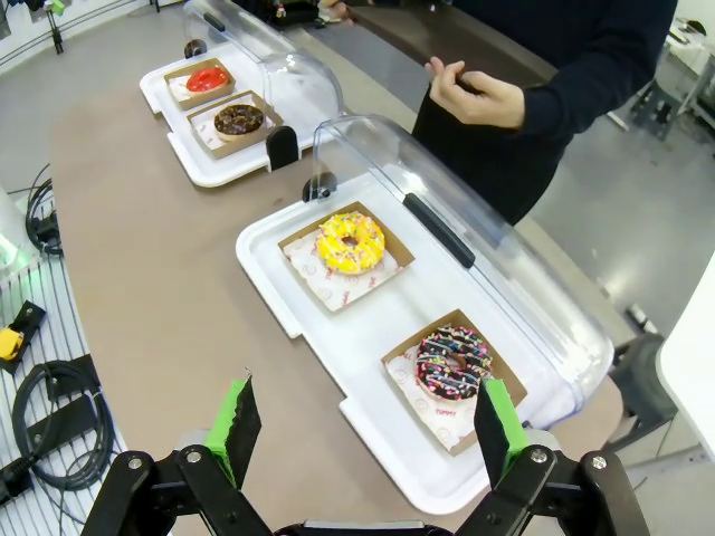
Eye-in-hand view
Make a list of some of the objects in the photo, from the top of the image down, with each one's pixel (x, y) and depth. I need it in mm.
1. clear plastic lid: [261, 60]; 526 mm
2. red glazed donut: [210, 78]; 739 mm
3. white plastic tray: [293, 98]; 764 mm
4. brown cardboard tray: [191, 102]; 719 mm
5. chocolate donut: [238, 120]; 682 mm
6. brown cardboard tray: [221, 149]; 643 mm
7. coiled black cable: [38, 194]; 729 mm
8. yellow frosted donut: [350, 243]; 568 mm
9. brown cardboard tray: [401, 255]; 562 mm
10. clear plastic lid: [534, 300]; 362 mm
11. yellow and black device: [15, 337]; 564 mm
12. white plastic tray: [351, 344]; 507 mm
13. chocolate donut: [451, 363]; 481 mm
14. coiled black cable: [92, 471]; 497 mm

